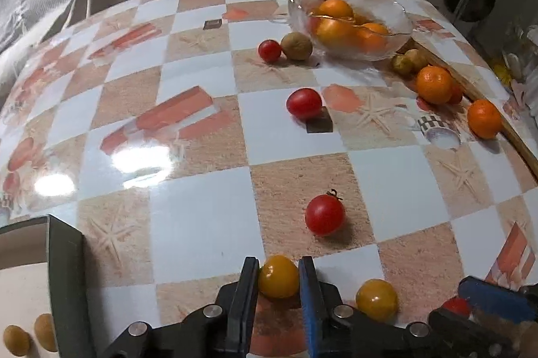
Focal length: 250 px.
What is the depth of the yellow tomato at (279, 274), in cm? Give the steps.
Real span ≈ 2.2 cm
Edges: (279, 254), (279, 299)
Apparent span = 299 − 254 = 45 px
Distance = focal length × real span ÷ apparent span = 250 × 2.2 ÷ 45 = 12.2 cm
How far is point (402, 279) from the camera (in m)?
0.131
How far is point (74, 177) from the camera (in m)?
0.143
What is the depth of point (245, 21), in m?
0.221
